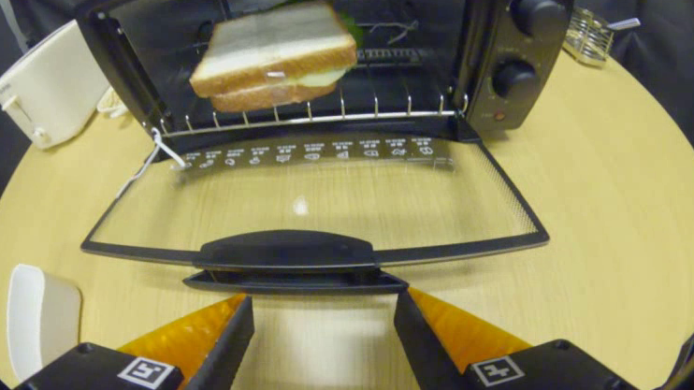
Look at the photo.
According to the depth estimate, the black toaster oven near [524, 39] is 15 centimeters from the camera.
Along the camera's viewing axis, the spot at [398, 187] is 23 centimeters out.
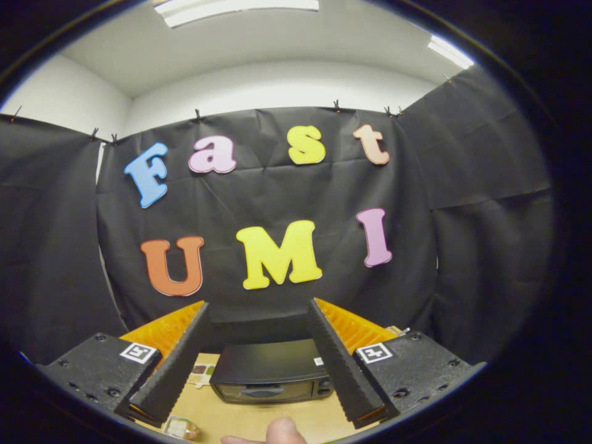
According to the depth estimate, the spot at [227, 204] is 93 centimeters from the camera.
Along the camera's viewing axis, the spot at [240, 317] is 85 centimeters out.
